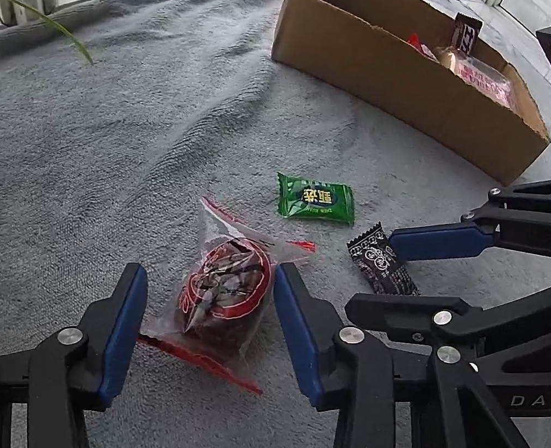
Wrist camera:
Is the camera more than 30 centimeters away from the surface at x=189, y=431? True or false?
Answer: False
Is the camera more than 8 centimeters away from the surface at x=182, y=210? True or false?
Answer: True
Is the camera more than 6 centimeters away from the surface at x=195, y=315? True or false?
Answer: True
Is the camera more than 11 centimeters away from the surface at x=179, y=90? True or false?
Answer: True
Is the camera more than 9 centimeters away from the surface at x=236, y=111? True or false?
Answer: True
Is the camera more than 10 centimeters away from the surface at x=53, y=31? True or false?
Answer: True
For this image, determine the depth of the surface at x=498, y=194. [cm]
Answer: 15.6 centimeters
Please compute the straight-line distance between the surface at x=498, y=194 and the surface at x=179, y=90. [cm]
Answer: 20.2 centimeters
